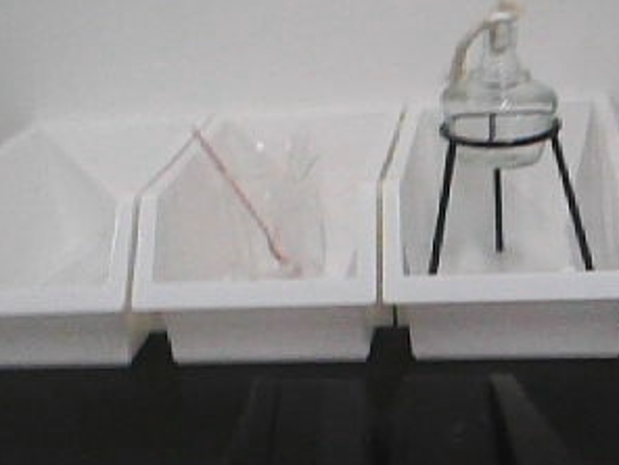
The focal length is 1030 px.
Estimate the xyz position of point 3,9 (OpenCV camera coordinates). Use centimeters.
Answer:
(-24.3, -17.9, 83.5)

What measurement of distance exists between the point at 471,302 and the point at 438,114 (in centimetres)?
24.0

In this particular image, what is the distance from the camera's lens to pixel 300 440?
99 mm

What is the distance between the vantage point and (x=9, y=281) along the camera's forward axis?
0.787 meters

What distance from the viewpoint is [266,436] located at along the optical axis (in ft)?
0.328

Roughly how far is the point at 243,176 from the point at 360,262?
17.2 centimetres

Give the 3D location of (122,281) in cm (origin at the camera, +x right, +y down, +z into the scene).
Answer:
(-11.7, 3.0, 66.2)

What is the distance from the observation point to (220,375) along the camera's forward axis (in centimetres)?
67.0

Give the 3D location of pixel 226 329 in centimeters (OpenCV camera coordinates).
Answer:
(-5.2, 6.1, 66.6)

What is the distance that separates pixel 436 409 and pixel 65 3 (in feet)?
2.540

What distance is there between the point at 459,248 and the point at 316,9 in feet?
0.702

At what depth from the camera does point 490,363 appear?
2.108ft

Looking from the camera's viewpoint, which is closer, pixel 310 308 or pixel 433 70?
pixel 310 308

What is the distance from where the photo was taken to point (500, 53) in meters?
0.660

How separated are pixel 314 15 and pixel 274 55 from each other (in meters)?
0.046

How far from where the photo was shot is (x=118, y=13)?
82.0 centimetres

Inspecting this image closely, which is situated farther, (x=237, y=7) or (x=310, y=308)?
(x=237, y=7)

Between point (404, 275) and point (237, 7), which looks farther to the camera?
point (237, 7)

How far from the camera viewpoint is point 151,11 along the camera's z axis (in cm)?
81.4

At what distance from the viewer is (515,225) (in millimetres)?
783

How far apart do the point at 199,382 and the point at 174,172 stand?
14.8 cm
